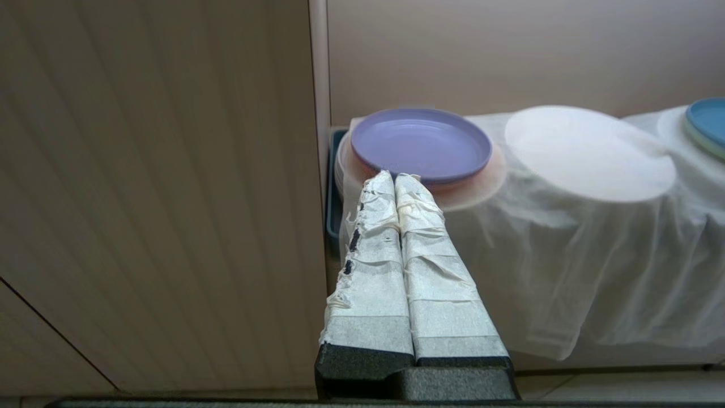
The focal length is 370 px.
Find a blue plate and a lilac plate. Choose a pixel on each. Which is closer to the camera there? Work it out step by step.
Blue plate: pixel (706, 111), depth: about 62.2 cm
Lilac plate: pixel (423, 142), depth: about 54.4 cm
Depths: 54.4 < 62.2
Closer: lilac plate
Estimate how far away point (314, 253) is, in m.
0.427
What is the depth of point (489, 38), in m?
0.648
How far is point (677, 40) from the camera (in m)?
0.657
